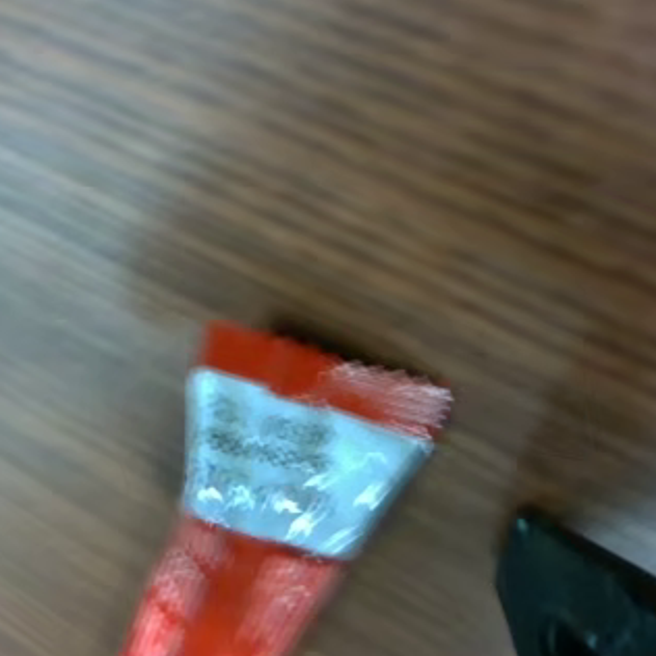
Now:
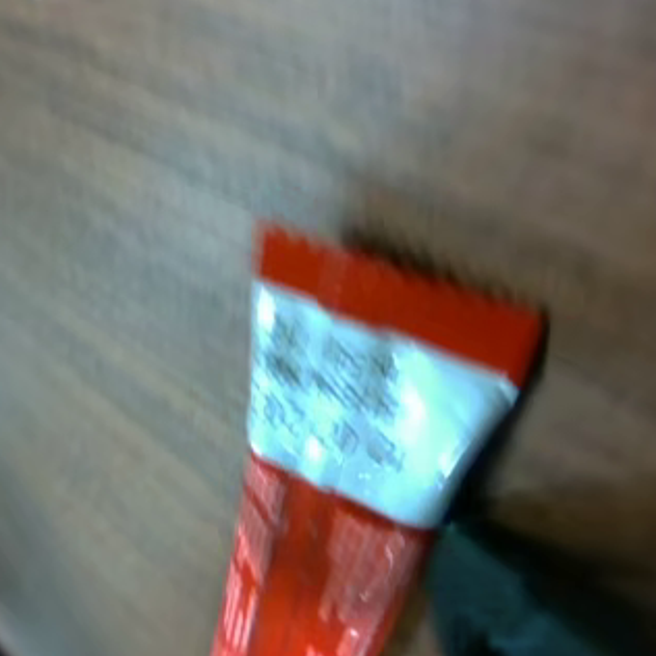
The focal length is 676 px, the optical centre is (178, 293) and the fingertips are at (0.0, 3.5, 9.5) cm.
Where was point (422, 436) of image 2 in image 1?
[351, 488]
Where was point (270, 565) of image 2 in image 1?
[201, 604]
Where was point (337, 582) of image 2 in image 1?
[259, 609]
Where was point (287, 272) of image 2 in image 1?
[232, 363]
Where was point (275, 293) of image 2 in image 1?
[219, 380]
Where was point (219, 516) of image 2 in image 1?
[119, 552]
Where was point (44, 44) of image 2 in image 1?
out of view
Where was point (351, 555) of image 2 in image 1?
[276, 587]
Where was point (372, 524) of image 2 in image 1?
[299, 560]
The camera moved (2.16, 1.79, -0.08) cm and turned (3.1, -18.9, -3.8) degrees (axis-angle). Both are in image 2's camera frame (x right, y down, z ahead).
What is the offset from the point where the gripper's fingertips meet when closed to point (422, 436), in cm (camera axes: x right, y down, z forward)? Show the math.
Same point in image 1: (351, 488)
Lens distortion: small
With the camera's turn undone = (351, 488) rotated by (-3.1, 18.9, 3.8) degrees = (609, 584)
Parallax in x = 609 - 422 = 187 px
Pixels from centre = 609 - 178 = 431 px
Depth = (focal length * move right - pixels from centre * move ahead) / parallax = (676 * 2.16 - 431 * (-0.08)) / 187 = (1460.16 - (-34.48)) / 187 = 1494.64 / 187 = 8.0 cm
Right of the camera = (x - centre x) * depth / focal length = (422 - 178) * 8.0 / 676 = 2.9 cm
Down from the camera = (y - centre y) * depth / focal length = (436 - 293) * 8.0 / 676 = 1.7 cm
Offset = (right, down, depth) - fingertips = (2.9, 1.7, 8.0) - (0.0, 3.5, 9.5) = (2.9, -1.8, -1.5) cm
Between the fingers? no
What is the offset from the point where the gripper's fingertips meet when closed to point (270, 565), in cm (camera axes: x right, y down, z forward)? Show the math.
Same point in image 1: (201, 604)
Lens distortion: small
With the camera's turn undone = (201, 604) rotated by (-3.1, 18.9, 3.8) degrees = (415, 681)
Parallax in x = 415 - 270 = 145 px
Pixels from centre = 415 - 178 = 237 px
Depth = (focal length * move right - pixels from centre * move ahead) / parallax = (676 * 2.16 - 237 * (-0.08)) / 145 = (1460.16 - (-18.96)) / 145 = 1479.12 / 145 = 10.2 cm
Right of the camera = (x - centre x) * depth / focal length = (270 - 178) * 10.2 / 676 = 1.4 cm
Down from the camera = (y - centre y) * depth / focal length = (565 - 293) * 10.2 / 676 = 4.1 cm
Offset = (right, down, depth) - fingertips = (1.4, 4.1, 10.2) - (0.0, 3.5, 9.5) = (1.4, 0.6, 0.7) cm
Between the fingers? yes
